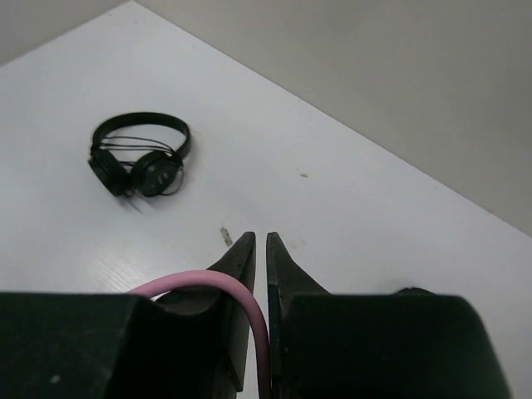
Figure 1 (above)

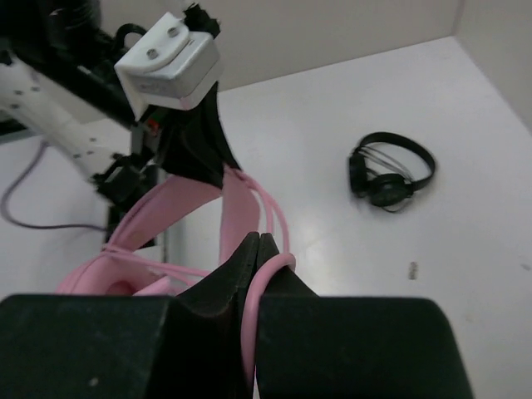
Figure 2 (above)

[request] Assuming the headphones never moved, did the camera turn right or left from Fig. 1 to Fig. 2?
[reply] left
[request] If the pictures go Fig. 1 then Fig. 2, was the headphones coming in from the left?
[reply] yes
